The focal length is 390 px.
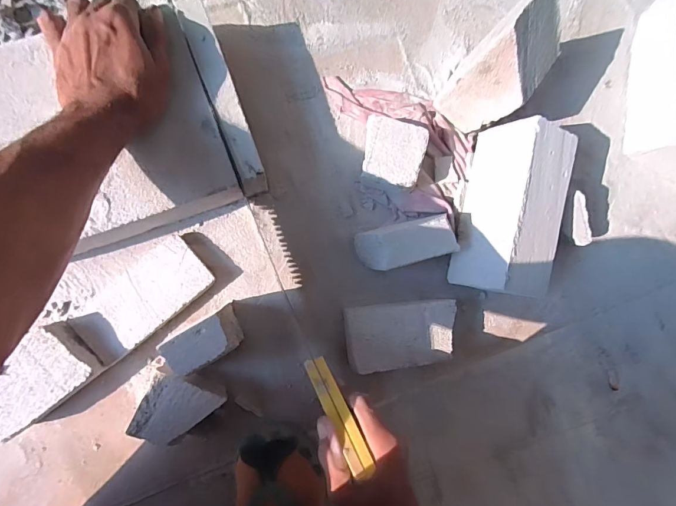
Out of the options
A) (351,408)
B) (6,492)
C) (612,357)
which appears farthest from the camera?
(612,357)

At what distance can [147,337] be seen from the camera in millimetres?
442

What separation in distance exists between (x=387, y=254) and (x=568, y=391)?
0.354 metres

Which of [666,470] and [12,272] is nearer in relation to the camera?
[12,272]

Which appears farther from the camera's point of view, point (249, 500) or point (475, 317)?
point (475, 317)

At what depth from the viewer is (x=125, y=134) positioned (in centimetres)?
36.1

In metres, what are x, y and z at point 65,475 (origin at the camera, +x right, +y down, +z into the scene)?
(-0.313, 0.256, 0.439)

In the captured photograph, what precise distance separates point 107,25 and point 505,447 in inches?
26.01

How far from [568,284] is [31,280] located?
0.591 metres

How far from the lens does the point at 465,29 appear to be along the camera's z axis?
533 millimetres

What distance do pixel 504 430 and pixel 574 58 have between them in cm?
52.2

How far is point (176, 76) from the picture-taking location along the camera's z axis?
1.339 ft

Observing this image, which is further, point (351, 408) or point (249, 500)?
point (249, 500)

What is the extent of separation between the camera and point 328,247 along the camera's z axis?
48.6 cm

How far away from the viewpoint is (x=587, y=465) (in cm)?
53.4

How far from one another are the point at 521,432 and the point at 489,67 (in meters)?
0.467

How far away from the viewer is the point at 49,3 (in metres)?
0.473

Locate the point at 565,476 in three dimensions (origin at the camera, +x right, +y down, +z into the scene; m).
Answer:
(0.317, 0.313, 0.526)

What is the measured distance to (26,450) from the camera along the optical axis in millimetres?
435

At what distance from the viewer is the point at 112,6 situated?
0.367 meters

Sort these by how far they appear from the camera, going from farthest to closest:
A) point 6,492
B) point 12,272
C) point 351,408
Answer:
point 6,492 > point 351,408 > point 12,272

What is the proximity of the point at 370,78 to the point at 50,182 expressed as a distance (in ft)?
1.247

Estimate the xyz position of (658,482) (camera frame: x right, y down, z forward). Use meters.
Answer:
(0.470, 0.338, 0.553)
